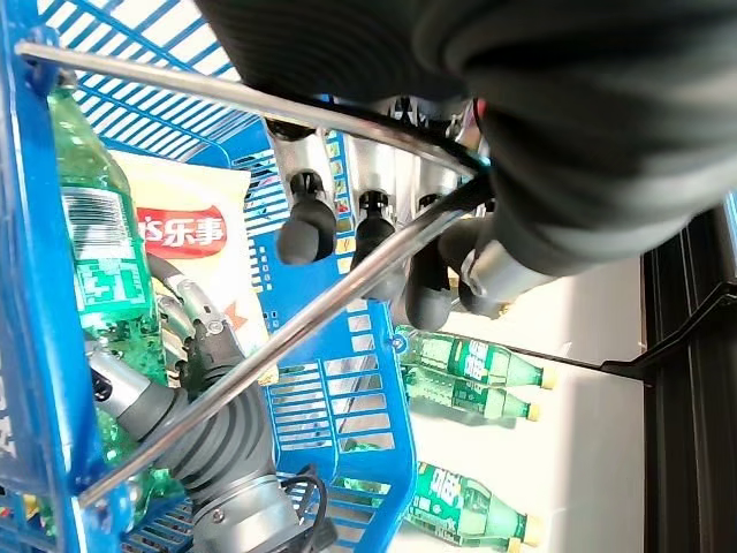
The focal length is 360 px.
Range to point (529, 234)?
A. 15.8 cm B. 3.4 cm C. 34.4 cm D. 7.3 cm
D.

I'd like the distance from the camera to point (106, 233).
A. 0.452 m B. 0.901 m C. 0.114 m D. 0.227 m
D.

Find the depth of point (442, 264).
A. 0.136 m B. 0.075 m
A.

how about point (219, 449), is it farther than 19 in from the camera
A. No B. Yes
A.

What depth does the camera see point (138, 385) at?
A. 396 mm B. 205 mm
B.

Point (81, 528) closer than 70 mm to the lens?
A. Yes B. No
B.

